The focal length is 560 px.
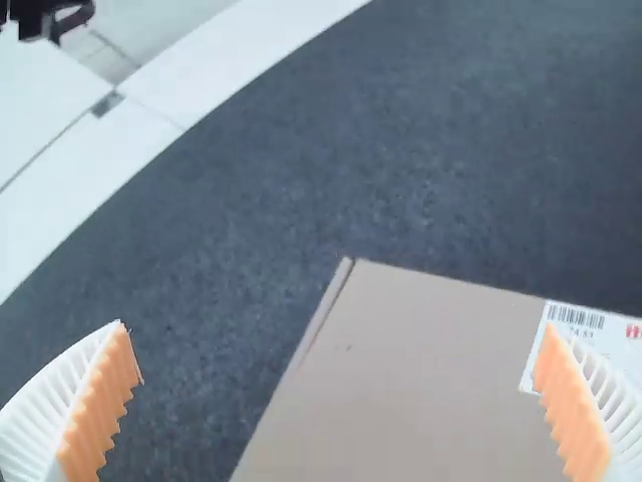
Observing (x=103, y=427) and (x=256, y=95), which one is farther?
(x=256, y=95)

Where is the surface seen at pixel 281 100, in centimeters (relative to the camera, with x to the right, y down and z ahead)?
(-4.7, -15.0, 52.9)

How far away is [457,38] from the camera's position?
1.687ft

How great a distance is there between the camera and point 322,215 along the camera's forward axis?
41.6 centimetres

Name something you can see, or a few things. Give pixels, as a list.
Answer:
- white label (574, 323)

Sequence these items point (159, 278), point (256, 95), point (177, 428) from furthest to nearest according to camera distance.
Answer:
point (256, 95) → point (159, 278) → point (177, 428)

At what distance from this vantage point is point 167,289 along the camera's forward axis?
417 millimetres

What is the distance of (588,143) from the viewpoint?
0.383m

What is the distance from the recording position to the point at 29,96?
729 mm

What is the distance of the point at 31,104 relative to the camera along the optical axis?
72.4 centimetres

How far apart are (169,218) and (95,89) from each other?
391mm

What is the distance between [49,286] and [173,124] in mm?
232

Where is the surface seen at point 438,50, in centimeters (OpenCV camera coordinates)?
(11.0, -20.2, 50.9)

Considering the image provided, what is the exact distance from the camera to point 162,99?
637 mm

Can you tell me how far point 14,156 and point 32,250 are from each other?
0.875 feet

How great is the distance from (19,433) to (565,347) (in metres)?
0.119

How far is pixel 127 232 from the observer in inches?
18.79
